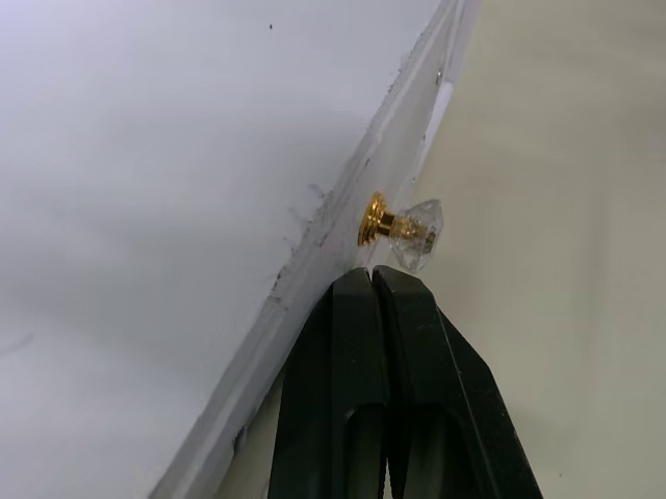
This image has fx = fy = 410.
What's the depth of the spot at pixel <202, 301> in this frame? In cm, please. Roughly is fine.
6cm

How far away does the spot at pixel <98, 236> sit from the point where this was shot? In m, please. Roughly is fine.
0.07m

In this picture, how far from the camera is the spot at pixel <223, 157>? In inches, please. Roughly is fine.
3in

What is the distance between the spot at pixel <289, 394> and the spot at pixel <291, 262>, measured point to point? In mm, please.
20mm

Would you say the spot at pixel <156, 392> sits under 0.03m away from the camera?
No

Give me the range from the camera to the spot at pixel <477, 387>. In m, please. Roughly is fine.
0.06m

